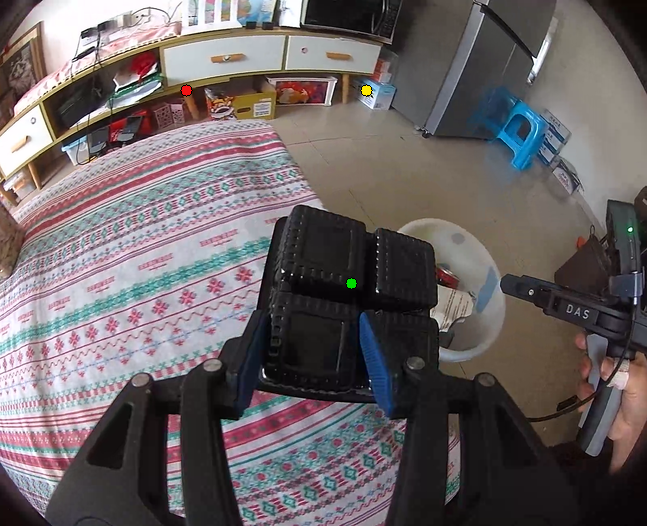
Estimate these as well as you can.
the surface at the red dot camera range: 740 millimeters
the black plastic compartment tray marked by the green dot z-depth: 122 millimeters
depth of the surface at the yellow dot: 1144 millimeters
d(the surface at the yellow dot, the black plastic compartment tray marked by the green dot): 1405 millimeters
